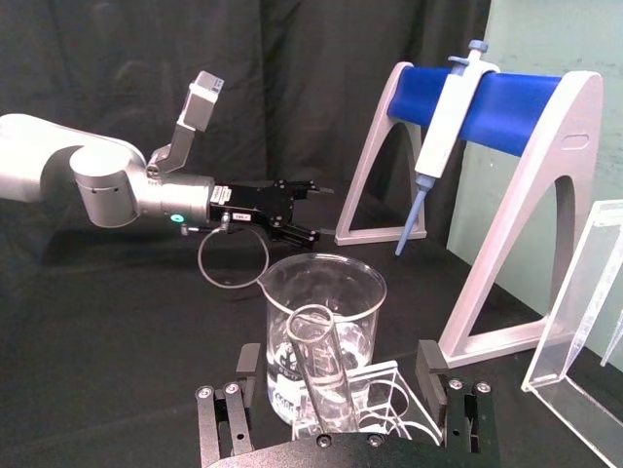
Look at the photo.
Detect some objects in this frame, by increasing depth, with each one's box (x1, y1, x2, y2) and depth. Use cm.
- clear acrylic box: [522, 200, 623, 467], 29.8 cm
- glass beaker: [258, 254, 386, 424], 32.5 cm

